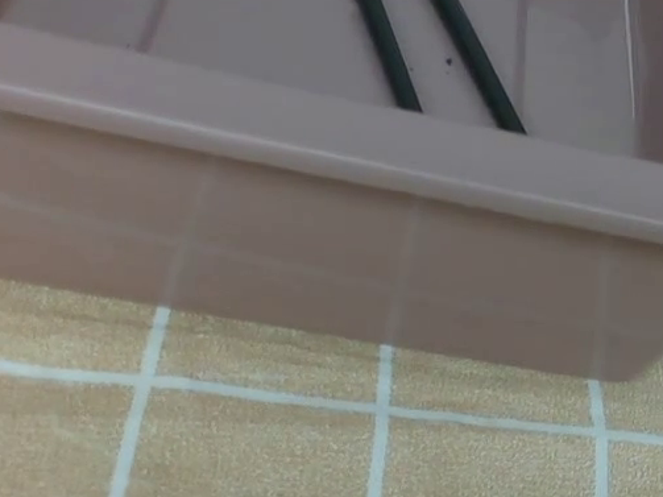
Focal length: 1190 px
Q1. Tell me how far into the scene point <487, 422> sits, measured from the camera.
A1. Approximately 0.258 metres.

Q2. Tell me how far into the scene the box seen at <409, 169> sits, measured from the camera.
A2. Approximately 0.176 metres.

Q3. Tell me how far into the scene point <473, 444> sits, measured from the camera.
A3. Approximately 0.254 metres.

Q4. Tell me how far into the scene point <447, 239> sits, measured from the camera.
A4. Approximately 0.211 metres.

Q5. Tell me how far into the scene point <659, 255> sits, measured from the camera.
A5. Approximately 0.205 metres.

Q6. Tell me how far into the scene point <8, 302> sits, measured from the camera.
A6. Approximately 0.257 metres.

